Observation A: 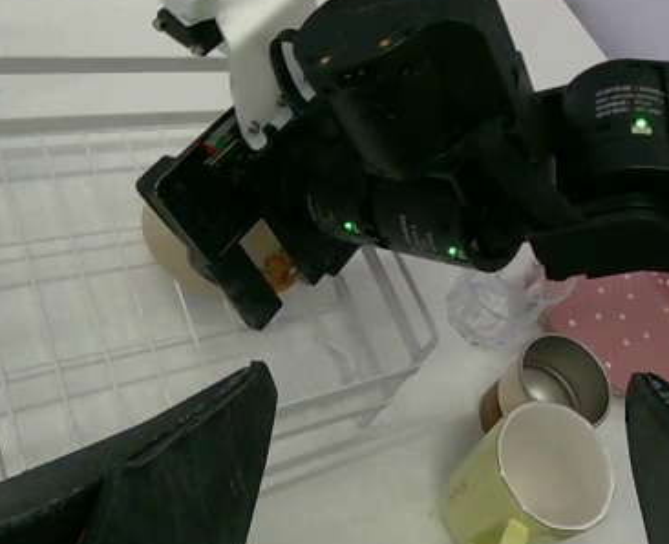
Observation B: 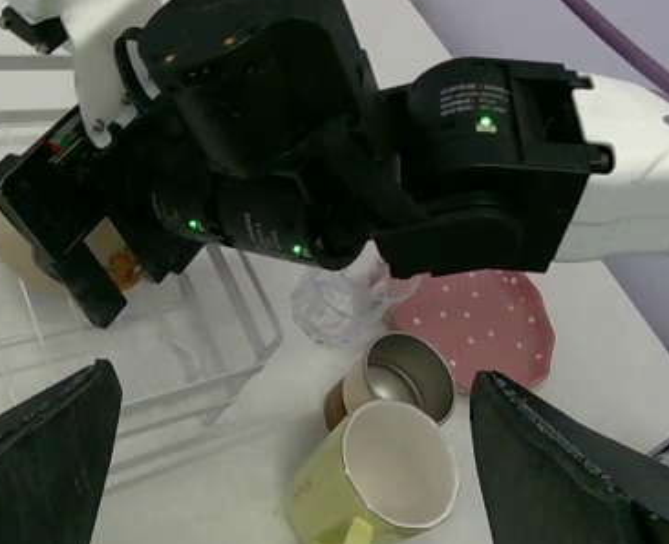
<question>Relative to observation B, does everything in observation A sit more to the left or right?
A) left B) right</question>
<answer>B) right</answer>
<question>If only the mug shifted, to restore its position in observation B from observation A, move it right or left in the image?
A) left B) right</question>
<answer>A) left</answer>
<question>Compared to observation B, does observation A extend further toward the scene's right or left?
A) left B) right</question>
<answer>A) left</answer>
